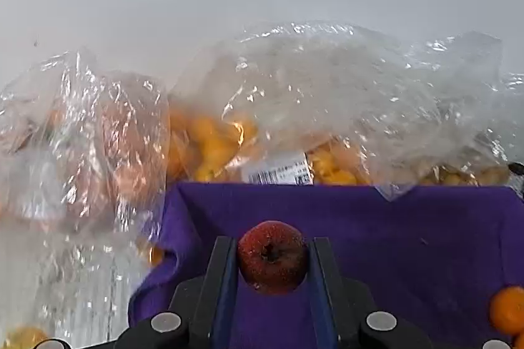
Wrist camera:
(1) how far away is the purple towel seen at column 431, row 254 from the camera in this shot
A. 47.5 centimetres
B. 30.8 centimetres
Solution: B
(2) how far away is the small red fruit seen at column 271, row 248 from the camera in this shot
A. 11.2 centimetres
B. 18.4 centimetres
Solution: A
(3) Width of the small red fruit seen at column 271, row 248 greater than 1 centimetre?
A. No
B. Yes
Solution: B
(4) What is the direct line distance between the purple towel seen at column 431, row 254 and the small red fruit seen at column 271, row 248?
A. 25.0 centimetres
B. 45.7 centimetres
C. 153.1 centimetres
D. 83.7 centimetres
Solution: A
